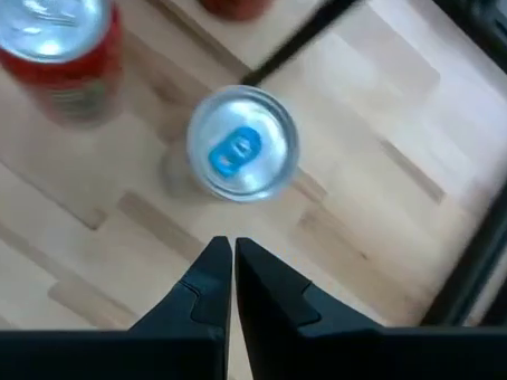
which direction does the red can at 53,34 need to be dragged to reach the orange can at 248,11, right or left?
Right.
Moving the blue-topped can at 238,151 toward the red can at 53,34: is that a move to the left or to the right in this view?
Left.
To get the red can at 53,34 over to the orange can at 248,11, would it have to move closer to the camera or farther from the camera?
Farther.
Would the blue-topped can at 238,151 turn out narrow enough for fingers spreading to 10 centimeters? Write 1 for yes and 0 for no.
1
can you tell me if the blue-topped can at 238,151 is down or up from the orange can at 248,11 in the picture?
Down.
